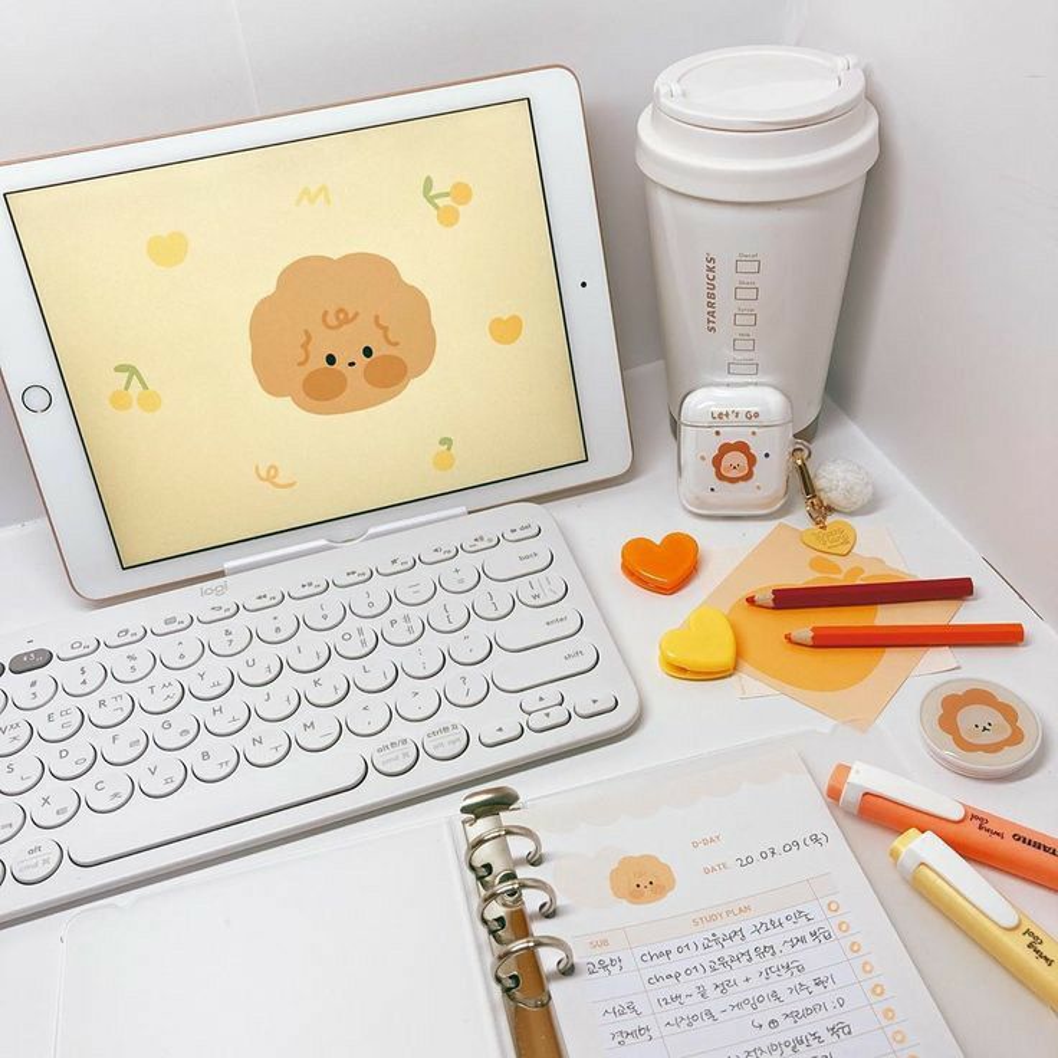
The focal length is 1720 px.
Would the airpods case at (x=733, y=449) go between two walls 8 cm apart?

yep

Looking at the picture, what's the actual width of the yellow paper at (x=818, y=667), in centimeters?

approx. 7.8 cm

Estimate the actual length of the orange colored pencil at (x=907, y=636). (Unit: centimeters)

approx. 9.0 cm

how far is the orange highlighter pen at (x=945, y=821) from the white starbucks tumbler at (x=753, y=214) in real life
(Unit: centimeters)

approx. 24.4 cm

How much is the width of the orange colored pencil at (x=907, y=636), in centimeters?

approx. 0.8 cm

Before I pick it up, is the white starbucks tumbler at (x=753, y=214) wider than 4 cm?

yep

